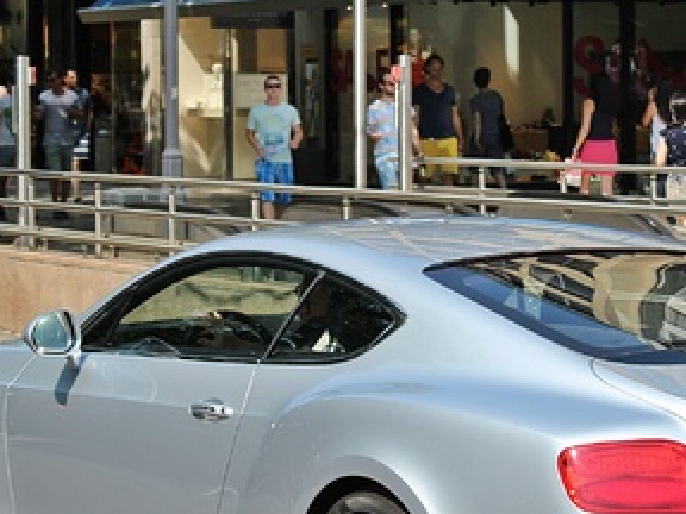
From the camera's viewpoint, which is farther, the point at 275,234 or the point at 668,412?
the point at 275,234

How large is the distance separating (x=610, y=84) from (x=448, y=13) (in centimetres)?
392

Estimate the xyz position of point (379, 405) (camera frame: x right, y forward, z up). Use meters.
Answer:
(0.10, 6.74, -0.41)

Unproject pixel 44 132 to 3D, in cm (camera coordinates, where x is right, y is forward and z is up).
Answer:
(-364, 2992, 152)

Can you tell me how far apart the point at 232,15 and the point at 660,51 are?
7.56 meters

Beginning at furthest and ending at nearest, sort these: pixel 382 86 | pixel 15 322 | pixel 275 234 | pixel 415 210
1. pixel 382 86
2. pixel 15 322
3. pixel 415 210
4. pixel 275 234

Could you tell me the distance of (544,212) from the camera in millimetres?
14814

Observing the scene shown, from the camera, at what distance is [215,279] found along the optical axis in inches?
311

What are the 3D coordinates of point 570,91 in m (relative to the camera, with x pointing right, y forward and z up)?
(2.86, 30.83, 2.08)

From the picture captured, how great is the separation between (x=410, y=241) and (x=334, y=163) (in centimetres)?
2870

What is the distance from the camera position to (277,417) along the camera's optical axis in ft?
23.2

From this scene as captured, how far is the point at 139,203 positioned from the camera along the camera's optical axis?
1785cm

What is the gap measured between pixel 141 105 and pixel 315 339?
109 feet

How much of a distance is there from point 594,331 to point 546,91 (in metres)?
24.6

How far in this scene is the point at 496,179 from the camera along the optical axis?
24.9m

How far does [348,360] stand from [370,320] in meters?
0.15

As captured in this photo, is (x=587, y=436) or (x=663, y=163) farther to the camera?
(x=663, y=163)

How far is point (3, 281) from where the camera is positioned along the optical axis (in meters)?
19.2

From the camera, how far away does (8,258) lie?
19107 millimetres

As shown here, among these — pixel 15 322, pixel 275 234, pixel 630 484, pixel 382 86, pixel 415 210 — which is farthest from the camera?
pixel 382 86

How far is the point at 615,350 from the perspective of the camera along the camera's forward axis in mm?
6676

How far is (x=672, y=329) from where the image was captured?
6930mm
